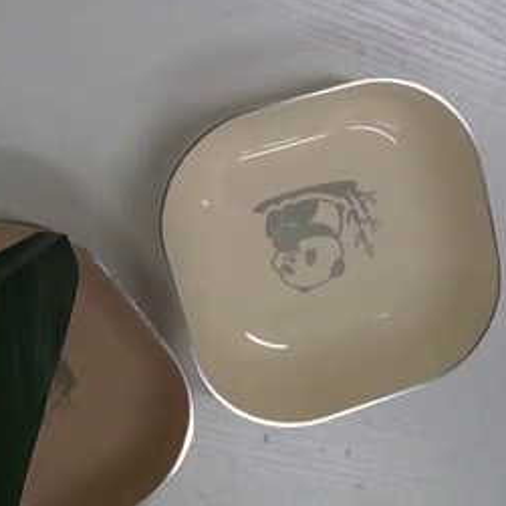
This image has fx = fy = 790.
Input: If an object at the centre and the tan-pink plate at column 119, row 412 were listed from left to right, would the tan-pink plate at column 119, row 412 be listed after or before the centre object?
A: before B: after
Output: A
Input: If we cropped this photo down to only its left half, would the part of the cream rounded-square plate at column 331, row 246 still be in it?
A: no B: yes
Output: A
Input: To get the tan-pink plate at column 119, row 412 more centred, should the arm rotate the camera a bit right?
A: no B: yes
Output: A
